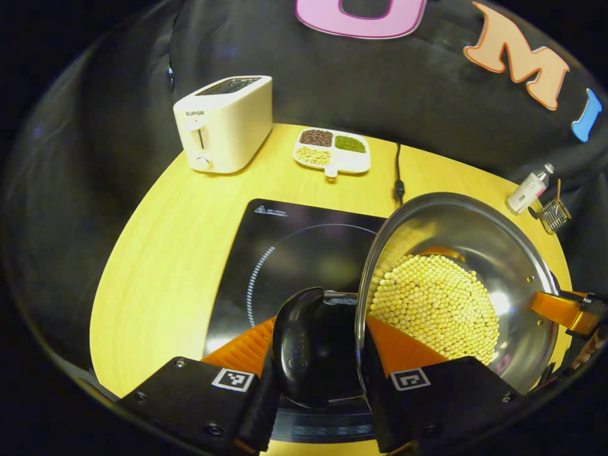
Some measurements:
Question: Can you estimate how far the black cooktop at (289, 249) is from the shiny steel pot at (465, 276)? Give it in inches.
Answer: 8.2 in.

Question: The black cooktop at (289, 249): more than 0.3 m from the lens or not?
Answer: No.

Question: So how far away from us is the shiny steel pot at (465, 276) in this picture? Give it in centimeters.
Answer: 18.8 cm.

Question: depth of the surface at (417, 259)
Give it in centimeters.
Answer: 19.6 cm.

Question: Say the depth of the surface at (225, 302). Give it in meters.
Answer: 0.209 m.

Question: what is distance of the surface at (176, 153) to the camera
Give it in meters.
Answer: 0.564 m.

